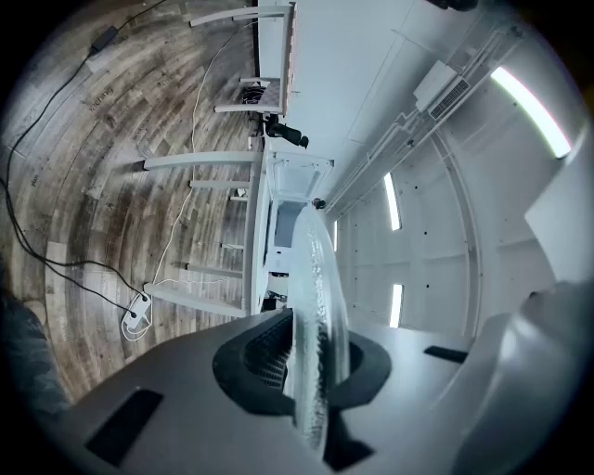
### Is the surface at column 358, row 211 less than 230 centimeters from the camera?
Nope.

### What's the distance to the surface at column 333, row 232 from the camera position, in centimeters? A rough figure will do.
539 centimeters, roughly.

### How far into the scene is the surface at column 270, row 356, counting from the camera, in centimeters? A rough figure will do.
Maybe 7 centimeters.

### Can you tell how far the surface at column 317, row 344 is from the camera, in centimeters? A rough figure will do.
It's about 7 centimeters away.

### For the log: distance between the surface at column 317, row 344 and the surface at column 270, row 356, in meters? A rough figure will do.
Around 0.03 meters.

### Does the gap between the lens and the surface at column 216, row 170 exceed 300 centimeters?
Nope.

